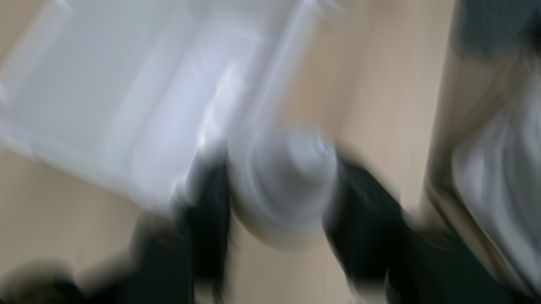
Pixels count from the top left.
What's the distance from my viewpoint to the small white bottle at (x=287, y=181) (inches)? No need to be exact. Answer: 3
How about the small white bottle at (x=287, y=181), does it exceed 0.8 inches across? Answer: yes
